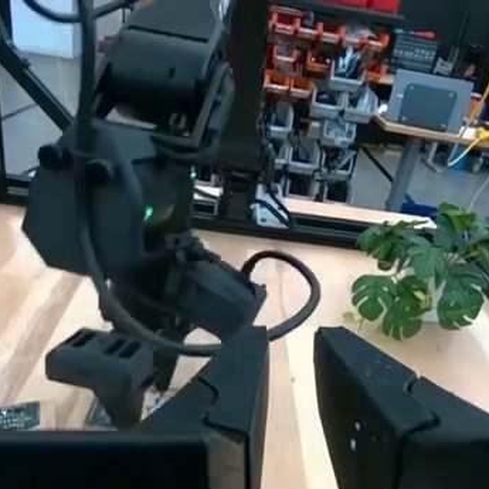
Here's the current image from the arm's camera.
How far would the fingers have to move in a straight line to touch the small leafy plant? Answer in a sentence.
The separation between the fingertips and the small leafy plant measures 43.9 cm.
